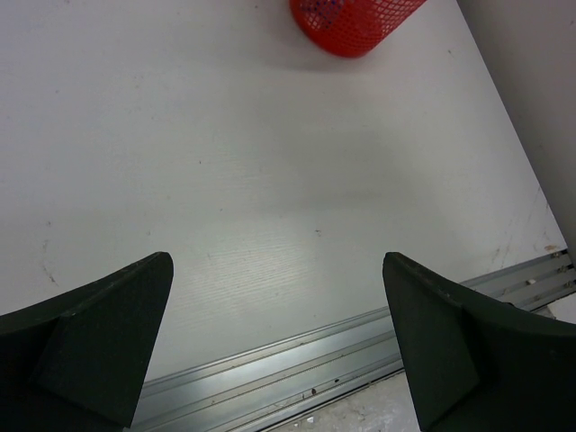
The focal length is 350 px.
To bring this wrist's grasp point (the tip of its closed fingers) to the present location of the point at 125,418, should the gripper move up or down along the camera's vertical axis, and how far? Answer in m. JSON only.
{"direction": "down", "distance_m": 0.045}

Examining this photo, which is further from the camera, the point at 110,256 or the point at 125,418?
the point at 110,256

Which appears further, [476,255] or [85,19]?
[476,255]

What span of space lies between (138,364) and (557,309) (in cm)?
68.6

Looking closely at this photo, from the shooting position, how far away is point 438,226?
542mm

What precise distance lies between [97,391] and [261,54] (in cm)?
50.3

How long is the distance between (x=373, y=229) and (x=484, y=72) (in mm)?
505

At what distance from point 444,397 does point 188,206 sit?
1.136 ft

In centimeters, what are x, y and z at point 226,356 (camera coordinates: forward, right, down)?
(36.3, -6.6, 14.1)

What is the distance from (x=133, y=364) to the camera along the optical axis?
11.4cm

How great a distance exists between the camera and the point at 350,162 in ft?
1.670

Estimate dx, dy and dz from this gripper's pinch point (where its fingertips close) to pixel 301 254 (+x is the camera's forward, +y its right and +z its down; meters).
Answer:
(0.284, 0.020, 0.025)

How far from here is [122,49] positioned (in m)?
0.421

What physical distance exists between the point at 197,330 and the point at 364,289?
0.216m

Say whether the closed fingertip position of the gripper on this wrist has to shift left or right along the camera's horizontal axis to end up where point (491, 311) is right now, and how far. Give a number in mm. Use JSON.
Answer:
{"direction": "right", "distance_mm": 53}

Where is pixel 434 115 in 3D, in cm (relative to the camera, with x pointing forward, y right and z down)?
(62.3, 25.6, -18.8)

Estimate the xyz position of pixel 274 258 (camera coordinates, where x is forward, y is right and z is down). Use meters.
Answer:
(0.418, -0.019, 0.045)

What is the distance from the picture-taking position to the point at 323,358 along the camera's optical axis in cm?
40.4

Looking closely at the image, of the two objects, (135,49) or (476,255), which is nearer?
(135,49)

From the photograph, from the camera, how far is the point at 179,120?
42.2cm

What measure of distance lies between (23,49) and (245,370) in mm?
417

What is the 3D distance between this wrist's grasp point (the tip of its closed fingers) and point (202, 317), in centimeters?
24.7

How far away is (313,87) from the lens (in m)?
0.527

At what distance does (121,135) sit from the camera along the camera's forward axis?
0.389m

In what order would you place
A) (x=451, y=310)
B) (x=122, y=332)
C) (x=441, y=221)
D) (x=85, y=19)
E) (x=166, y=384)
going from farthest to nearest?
(x=441, y=221), (x=85, y=19), (x=166, y=384), (x=122, y=332), (x=451, y=310)

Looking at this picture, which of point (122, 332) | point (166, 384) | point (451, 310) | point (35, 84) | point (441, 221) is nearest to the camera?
point (451, 310)

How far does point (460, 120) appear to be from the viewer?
64.9cm
